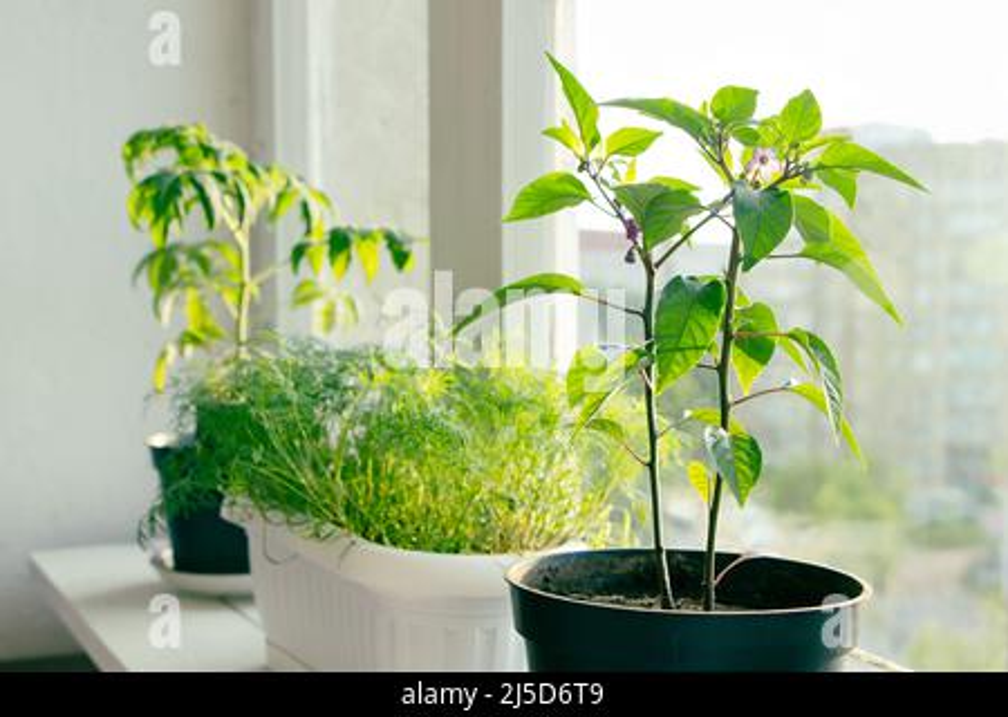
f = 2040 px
Query: The plant branch at x=726, y=417 length (inches)? No need to be exact.
Result: 8
Query: Work out how far the black plastic pot at x=682, y=639 is from the plant branch at x=726, y=417. (in inches) No need to be exact.
Result: 5
Query: Give the depth of the plant branch at x=726, y=417 relative to the camera. (in inches) No need to be exact.
Result: 43
Query: Check the length of the black plastic pot at x=682, y=639. (in inches) No need to be exact.
Result: 7
Query: Tell me the width of the leafy green plant in black pot at x=722, y=350 in the real world. (in inches) No need to be exact.
Result: 8
